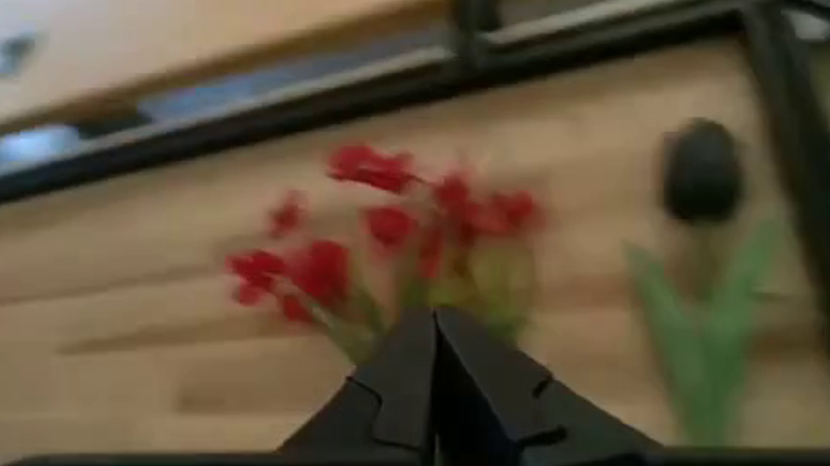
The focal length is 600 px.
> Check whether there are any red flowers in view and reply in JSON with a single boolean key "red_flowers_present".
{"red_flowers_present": true}
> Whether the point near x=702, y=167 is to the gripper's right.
Yep
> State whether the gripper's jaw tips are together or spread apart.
Together at the tips
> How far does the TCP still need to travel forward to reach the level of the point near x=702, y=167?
17.1 cm
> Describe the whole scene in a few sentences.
A blurry, tilted view shows a bunch of small red flowers and a single black tulip-like flower with green leaves against a light wooden surface. Dark bars run along the top and right side, with a blurred area beyond them. The black jaws of a gripper reach in from the bottom edge.
